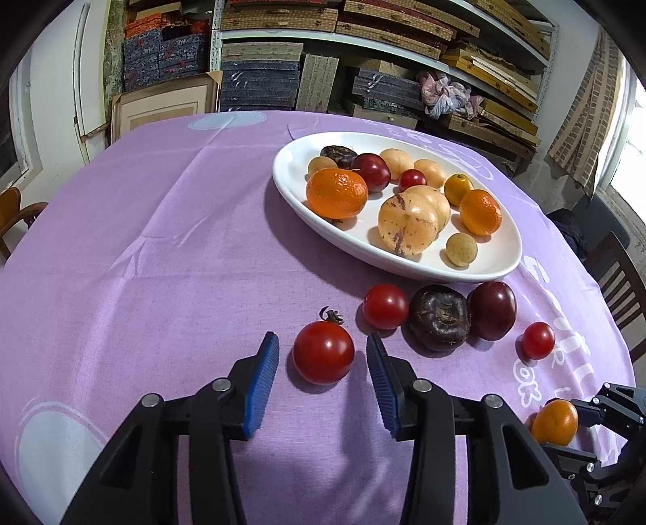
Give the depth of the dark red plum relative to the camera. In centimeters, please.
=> About 12.9 cm from the camera.
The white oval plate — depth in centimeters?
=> It's roughly 13.5 cm from the lens.
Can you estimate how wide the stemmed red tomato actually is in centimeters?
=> It's about 3.1 cm across.
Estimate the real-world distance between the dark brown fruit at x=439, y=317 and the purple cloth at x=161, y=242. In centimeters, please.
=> Close to 20.8 cm.
